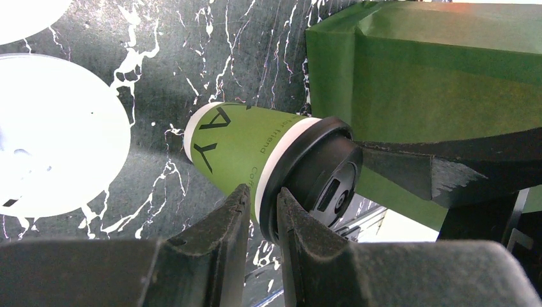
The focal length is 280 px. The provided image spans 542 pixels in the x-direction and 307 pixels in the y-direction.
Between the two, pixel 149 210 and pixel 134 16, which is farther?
pixel 149 210

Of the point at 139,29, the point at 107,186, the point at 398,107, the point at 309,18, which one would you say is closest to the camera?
the point at 139,29

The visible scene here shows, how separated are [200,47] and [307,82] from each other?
0.485ft

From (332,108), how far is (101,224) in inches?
9.90

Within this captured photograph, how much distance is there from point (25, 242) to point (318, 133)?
13.5cm

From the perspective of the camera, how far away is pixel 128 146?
7.39 inches

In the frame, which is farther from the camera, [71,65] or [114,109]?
[114,109]

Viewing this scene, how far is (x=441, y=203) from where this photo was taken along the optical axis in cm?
17.9

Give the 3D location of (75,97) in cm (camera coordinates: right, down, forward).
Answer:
(-10.4, -3.2, 14.8)

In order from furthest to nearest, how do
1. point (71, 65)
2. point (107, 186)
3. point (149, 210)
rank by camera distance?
point (149, 210) > point (107, 186) > point (71, 65)

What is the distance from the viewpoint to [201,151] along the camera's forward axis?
0.650 feet

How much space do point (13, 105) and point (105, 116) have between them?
4.2 centimetres

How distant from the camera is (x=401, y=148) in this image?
0.524ft

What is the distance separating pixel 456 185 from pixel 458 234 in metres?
0.030

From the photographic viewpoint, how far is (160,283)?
0.120ft

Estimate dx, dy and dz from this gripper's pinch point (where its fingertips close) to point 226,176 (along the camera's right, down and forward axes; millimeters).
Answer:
(-23, -5, 26)

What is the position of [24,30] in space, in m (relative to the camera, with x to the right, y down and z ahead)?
(-0.115, -0.060, 0.130)

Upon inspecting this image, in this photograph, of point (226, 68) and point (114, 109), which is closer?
point (114, 109)

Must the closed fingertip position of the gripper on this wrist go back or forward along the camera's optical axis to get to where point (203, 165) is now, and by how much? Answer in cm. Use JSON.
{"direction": "forward", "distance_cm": 4.9}

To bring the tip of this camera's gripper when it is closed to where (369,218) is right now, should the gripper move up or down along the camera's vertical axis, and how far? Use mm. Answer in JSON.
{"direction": "down", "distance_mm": 147}

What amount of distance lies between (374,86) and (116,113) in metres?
0.220

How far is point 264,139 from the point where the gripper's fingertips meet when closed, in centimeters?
3.1

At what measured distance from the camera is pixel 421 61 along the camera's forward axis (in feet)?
0.716

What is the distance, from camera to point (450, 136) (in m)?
0.234

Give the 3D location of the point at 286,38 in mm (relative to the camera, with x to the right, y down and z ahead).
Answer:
(20, -114, 267)

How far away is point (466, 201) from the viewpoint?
163 mm

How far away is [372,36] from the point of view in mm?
238
